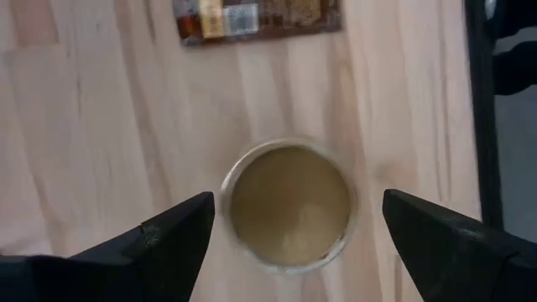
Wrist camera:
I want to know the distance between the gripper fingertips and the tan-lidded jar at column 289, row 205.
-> 5 mm
